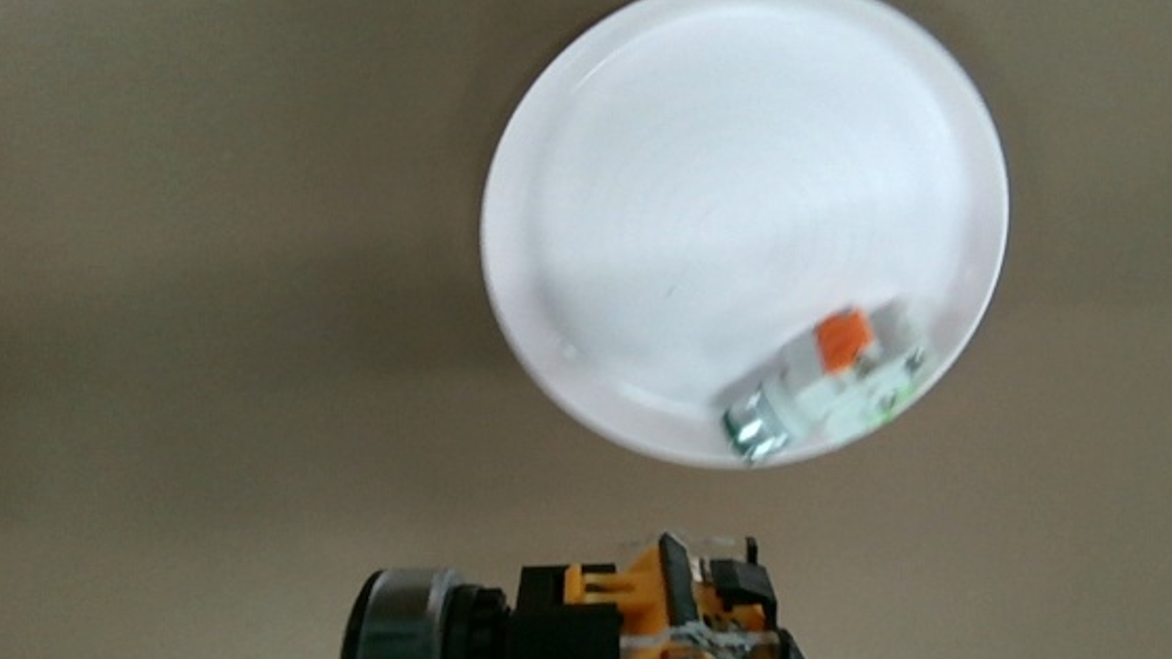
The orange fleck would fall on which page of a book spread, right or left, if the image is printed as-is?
right
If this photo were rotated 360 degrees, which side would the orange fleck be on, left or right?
right
